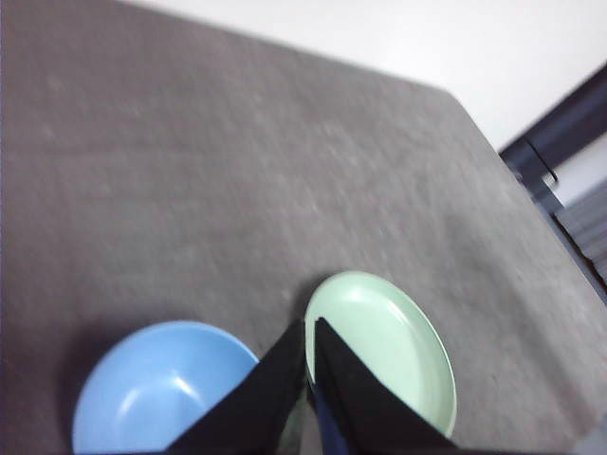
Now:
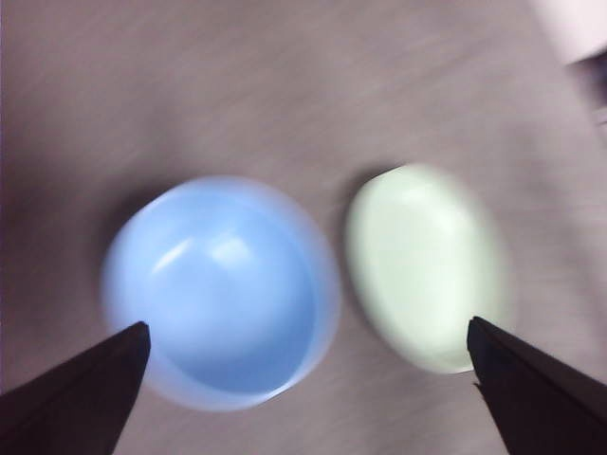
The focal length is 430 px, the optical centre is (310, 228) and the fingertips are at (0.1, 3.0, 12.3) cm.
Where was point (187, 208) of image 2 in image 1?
[143, 351]
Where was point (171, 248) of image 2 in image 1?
[132, 390]
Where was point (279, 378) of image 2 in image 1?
out of view
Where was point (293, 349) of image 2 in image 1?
out of view
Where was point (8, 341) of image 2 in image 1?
out of view
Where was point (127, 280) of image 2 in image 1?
[94, 427]
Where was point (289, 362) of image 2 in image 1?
out of view
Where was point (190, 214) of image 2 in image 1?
[147, 357]
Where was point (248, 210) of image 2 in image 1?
[201, 343]
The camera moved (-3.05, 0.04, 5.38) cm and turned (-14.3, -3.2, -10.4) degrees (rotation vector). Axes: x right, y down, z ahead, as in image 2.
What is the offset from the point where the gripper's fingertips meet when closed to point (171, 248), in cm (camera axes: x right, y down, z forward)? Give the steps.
Same point in image 1: (132, 390)
Lens distortion: small, but the point shifts too little to triangulate reliably
Depth ~ 29.3 cm
Right of the camera = (x - centre x) * depth / focal length = (171 - 310) * 29.3 / 430 = -9.5 cm
Down from the camera = (y - centre y) * depth / focal length = (248 - 228) * 29.3 / 430 = 1.4 cm
Offset = (right, down, depth) - fingertips = (-9.5, 1.4, 29.3) - (0.1, 3.0, 12.3) = (-9.6, -1.6, 17.0) cm
If I closed now, would that point be between the fingertips? no
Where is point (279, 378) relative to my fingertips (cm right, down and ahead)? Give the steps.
Same point in image 1: out of view, so can't triangulate
Depth ~ 28.0 cm
Right of the camera = (x - centre x) * depth / focal length = (279 - 310) * 28.0 / 430 = -2.0 cm
Down from the camera = (y - centre y) * depth / focal length = (378 - 228) * 28.0 / 430 = 9.8 cm
Offset = (right, down, depth) - fingertips = (-2.0, 9.8, 28.0) - (0.1, 3.0, 12.3) = (-2.1, 6.8, 15.7) cm
If I closed now, would that point be between the fingertips? no
